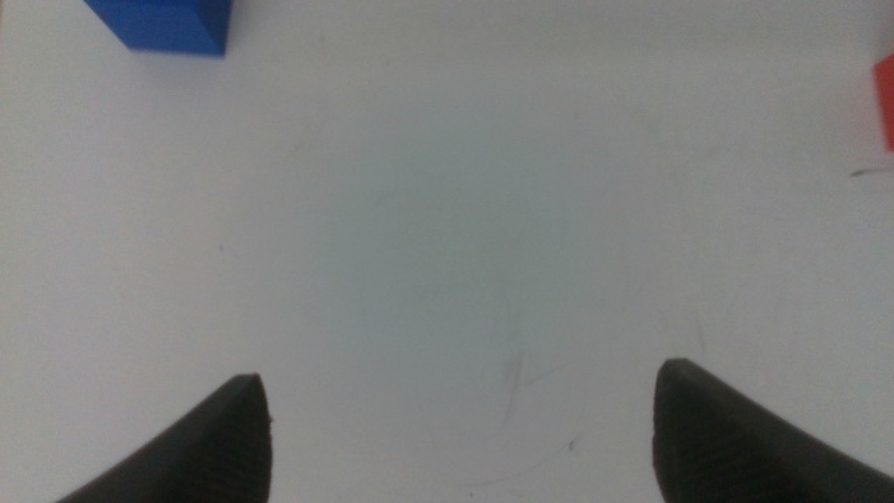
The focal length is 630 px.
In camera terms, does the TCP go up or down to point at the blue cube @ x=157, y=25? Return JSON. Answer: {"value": "up"}
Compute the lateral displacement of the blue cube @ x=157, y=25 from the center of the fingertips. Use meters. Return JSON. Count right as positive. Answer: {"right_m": -0.143}
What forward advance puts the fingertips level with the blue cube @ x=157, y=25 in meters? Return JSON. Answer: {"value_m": 0.227}
